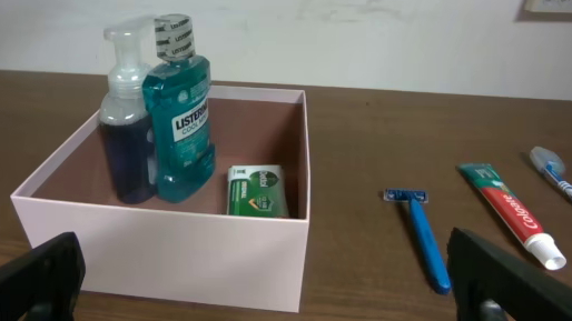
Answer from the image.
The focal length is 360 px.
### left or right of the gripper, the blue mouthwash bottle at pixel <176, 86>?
left

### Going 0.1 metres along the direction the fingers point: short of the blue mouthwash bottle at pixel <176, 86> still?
yep

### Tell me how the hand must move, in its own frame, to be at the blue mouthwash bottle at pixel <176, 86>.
left by 0.068 metres, then down by 0.028 metres, then forward by 0.213 metres

